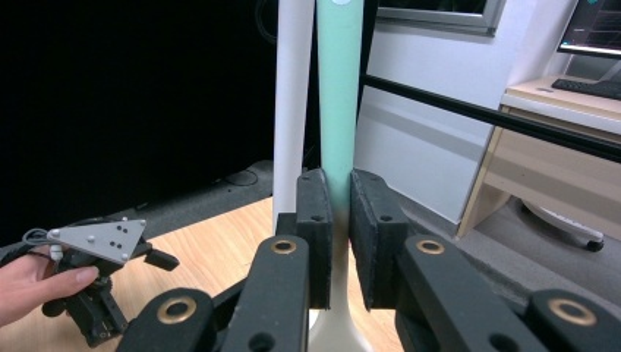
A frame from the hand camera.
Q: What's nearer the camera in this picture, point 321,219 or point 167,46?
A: point 321,219
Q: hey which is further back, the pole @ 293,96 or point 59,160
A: point 59,160
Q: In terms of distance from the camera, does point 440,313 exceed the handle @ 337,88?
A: Nope.
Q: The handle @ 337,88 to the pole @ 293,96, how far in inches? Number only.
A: 4.0
